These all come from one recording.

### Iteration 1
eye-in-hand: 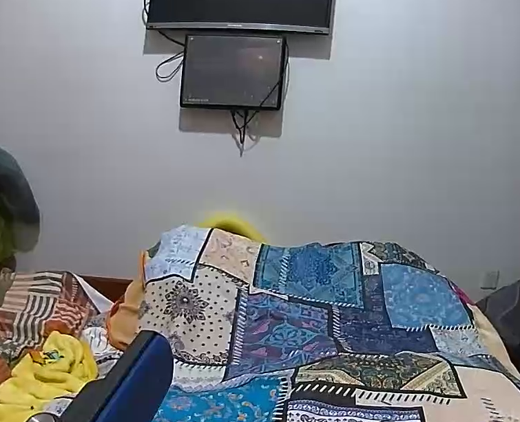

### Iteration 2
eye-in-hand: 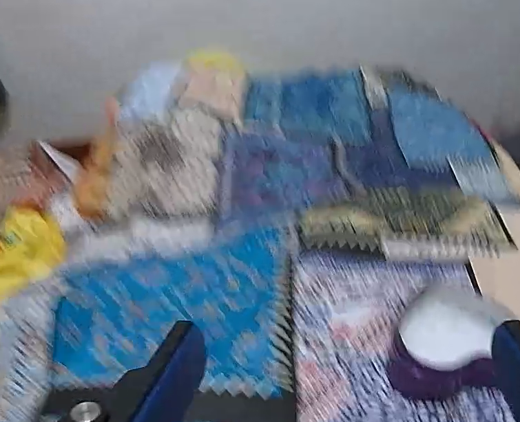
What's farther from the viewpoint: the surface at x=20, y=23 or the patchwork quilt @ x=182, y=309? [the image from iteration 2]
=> The surface at x=20, y=23.
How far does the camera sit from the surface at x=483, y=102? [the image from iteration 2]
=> Roughly 5.3 feet.
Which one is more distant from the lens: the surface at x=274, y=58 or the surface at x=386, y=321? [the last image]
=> The surface at x=274, y=58.
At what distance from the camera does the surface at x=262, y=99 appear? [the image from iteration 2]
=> Roughly 2.8 feet.
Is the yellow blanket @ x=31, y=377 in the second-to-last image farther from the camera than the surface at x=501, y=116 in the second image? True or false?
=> False.
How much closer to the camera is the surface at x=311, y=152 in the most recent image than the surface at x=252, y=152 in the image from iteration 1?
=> 3.2 feet.
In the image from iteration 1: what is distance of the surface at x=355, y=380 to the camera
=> Roughly 1.7 feet.
